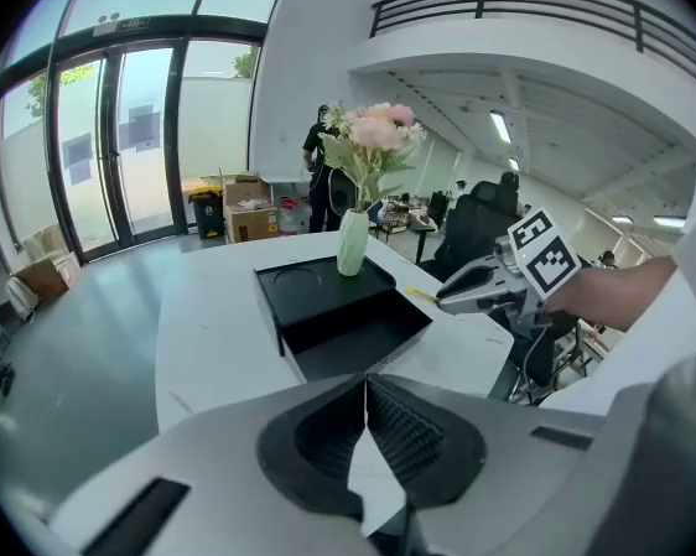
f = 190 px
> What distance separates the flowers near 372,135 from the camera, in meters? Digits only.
0.242
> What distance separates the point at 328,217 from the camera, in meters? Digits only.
1.992
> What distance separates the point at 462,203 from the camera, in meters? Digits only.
1.207
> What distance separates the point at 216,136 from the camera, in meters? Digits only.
1.783
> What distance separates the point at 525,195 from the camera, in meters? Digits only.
3.462
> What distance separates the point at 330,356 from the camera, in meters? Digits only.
0.292
